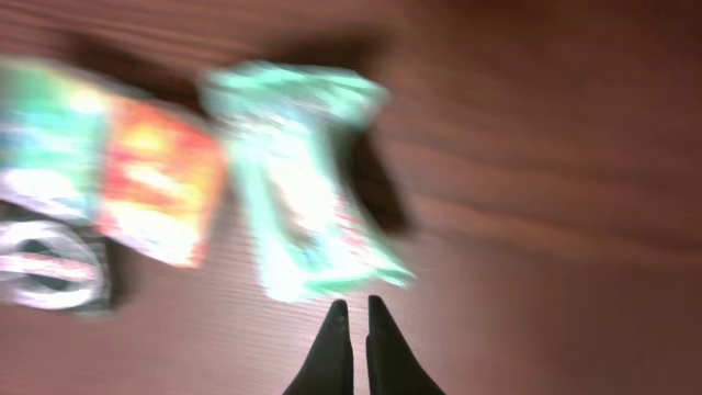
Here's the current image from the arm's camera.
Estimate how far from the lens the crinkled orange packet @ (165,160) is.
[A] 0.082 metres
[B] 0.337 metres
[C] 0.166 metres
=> C
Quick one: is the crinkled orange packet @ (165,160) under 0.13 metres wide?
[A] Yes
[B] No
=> A
